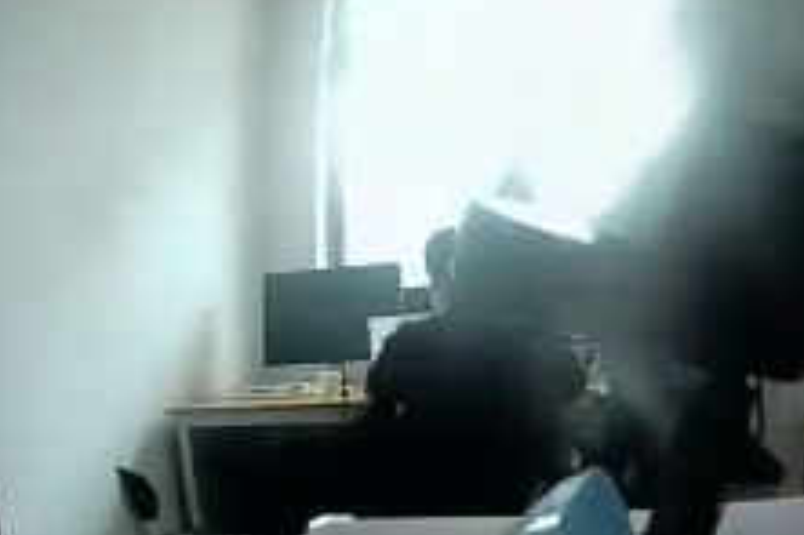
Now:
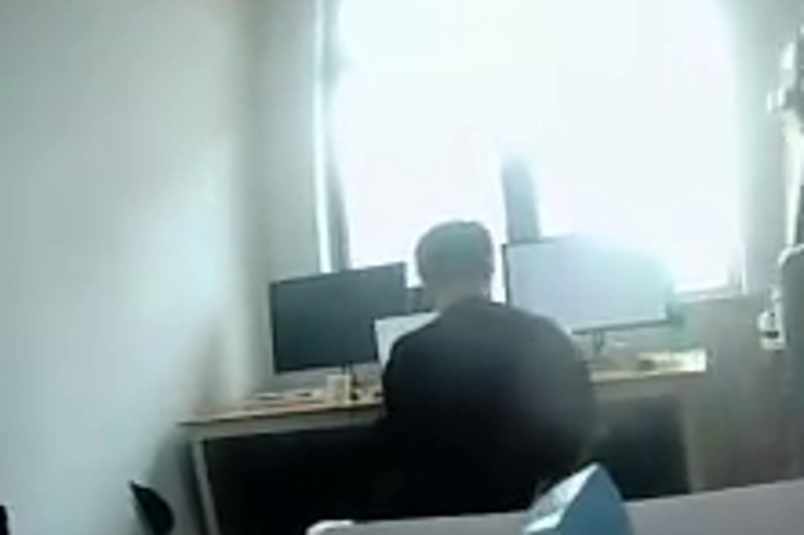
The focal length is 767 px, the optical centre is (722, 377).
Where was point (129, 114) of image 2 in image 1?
[135, 96]
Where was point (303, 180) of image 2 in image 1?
[304, 174]
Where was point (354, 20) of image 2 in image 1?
[363, 15]
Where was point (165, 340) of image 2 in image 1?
[159, 325]
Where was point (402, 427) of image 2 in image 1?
[388, 426]
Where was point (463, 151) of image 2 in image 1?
[464, 152]
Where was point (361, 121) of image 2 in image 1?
[365, 119]
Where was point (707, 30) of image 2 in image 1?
hidden
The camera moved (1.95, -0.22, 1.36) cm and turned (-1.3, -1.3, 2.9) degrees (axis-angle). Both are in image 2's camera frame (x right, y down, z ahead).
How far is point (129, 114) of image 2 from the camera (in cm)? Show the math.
Same point in image 1: (135, 96)
Lens distortion: too large to triangulate
Estimated depth ≈ 175.5 cm
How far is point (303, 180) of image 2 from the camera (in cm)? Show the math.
Same point in image 1: (304, 174)
Lens distortion: too large to triangulate
Estimated depth ≈ 255.5 cm
